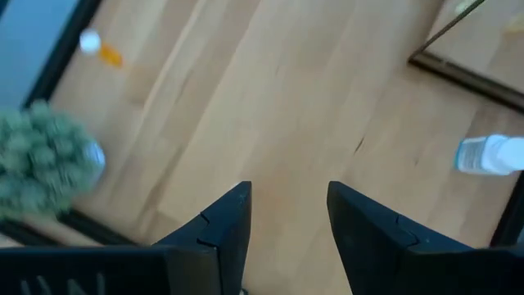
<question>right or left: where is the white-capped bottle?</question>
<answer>right</answer>
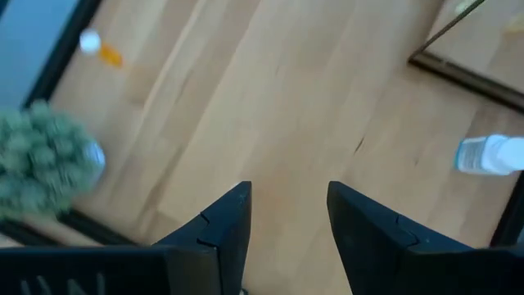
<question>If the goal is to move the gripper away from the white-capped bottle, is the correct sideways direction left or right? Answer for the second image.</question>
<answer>left</answer>
